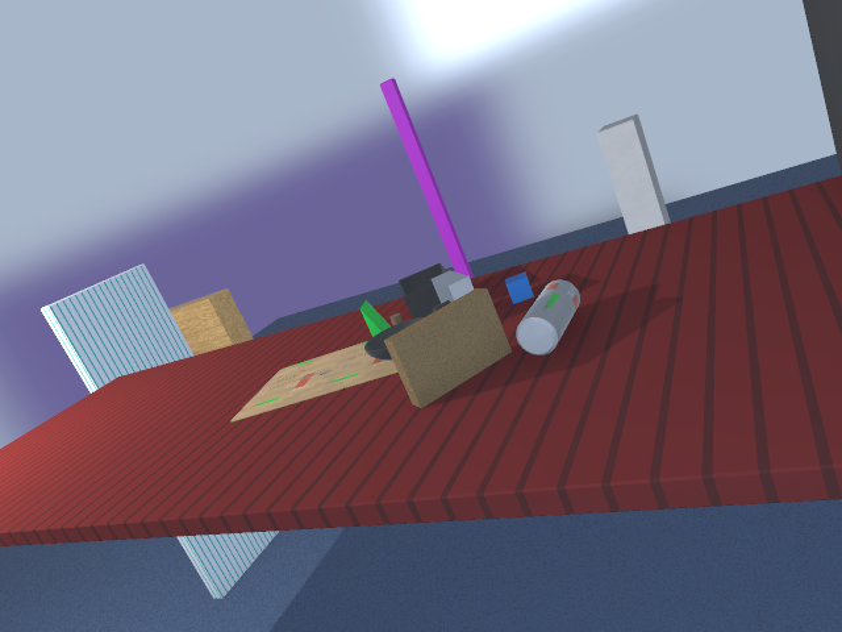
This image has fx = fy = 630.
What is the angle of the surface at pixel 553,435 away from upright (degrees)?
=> 90 deg
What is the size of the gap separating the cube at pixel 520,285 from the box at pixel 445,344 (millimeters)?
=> 187 millimeters
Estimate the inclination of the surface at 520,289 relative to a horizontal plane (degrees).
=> 89 deg
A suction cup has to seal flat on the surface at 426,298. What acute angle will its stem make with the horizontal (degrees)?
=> 0 deg
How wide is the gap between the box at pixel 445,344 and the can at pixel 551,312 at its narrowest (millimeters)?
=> 27 millimeters
